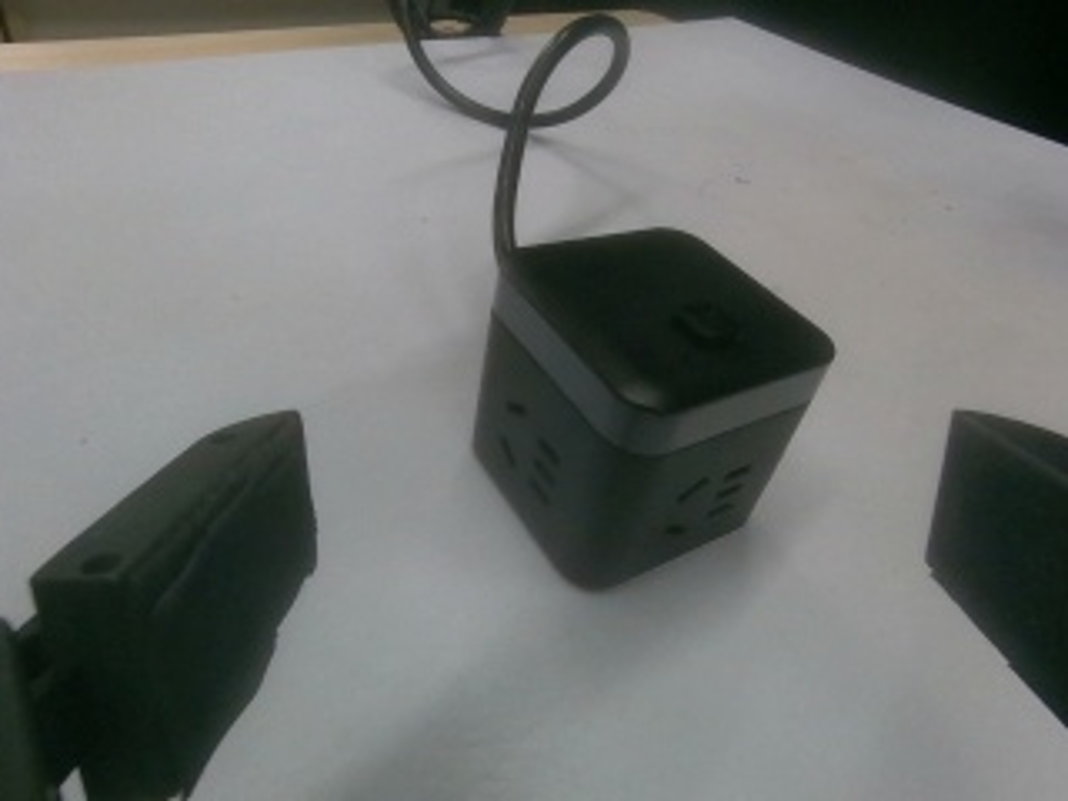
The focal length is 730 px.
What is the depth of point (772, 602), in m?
0.177
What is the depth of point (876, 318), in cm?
29.4
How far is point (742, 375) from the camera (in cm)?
14.3
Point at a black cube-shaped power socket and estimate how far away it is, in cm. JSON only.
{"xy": [655, 365], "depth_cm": 14.0}
